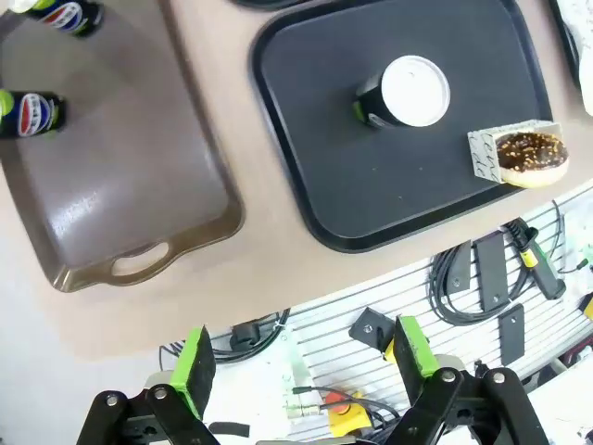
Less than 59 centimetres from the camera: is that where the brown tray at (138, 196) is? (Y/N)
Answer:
Y.
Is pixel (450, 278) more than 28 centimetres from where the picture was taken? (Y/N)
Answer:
Y.
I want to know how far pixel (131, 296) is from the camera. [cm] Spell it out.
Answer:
Thirty-eight centimetres.
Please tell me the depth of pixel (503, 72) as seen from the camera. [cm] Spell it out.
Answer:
Thirty-two centimetres.
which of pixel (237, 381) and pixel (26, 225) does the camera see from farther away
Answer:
Pixel (237, 381).
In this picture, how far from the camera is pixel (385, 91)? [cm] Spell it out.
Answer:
Twenty-one centimetres.
